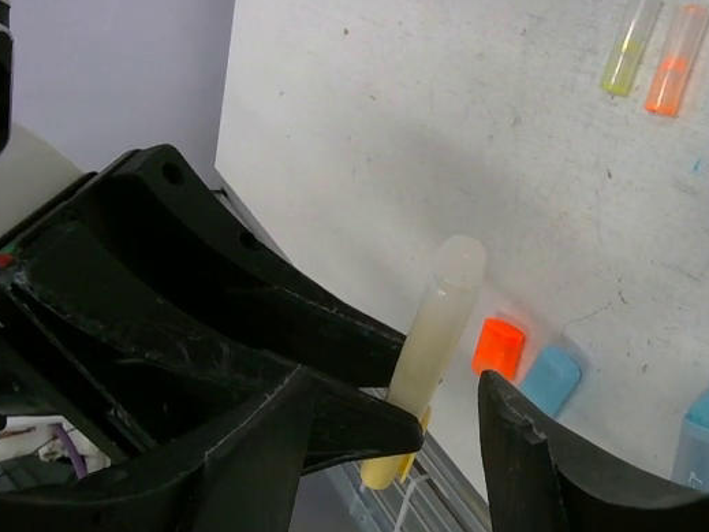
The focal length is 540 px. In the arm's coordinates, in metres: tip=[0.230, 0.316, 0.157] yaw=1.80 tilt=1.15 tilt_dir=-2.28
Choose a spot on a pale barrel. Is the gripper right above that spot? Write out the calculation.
Pale barrel: pixel (440, 315)
Spot straight below the gripper: (657, 350)
Error right in the picture: about 0.003 m
Error up in the picture: about 0.019 m
Picture right, in the arm's axes = (cos(yaw), sin(yaw)) = (cos(1.80), sin(1.80)) = (-0.227, 0.974)
Picture up, in the arm's axes = (-sin(yaw), cos(yaw)) = (-0.974, -0.227)
Move = error right * picture right + error up * picture up = 0.003 * (-0.227, 0.974) + 0.019 * (-0.974, -0.227) = (-0.019, -0.001) m
New position = tip + move = (0.230, 0.316) + (-0.019, -0.001) = (0.211, 0.315) m
Distance to move = sqrt((-0.019)^2 + (-0.001)^2) = 0.019 m
Lined up (within 0.02 m)? 0.019 < 0.02, so yes
